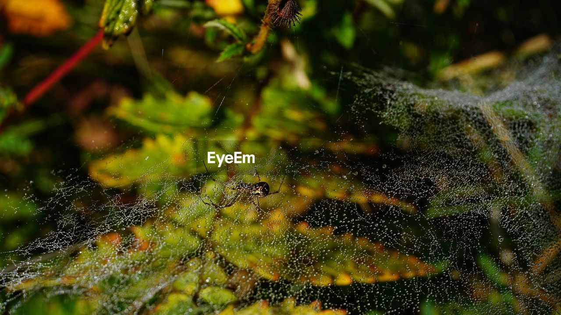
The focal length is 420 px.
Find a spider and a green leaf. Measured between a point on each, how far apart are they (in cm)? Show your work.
Spider: pixel (244, 191), depth: about 8.2 cm
Green leaf: pixel (310, 252), depth: about 8.2 cm
Difference across the image: about 1.8 cm
Depth difference = 8.2 - 8.2 = 0.0 cm
Straight-line distance = sqrt(difference across the image^2 + depth difference^2) = sqrt(1.8^2 + 0.0^2) = 1.8 cm
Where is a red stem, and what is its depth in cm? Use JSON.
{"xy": [63, 69], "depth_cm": 9.7}
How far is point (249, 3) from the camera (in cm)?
9.2
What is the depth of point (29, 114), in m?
0.097
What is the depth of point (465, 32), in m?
0.112
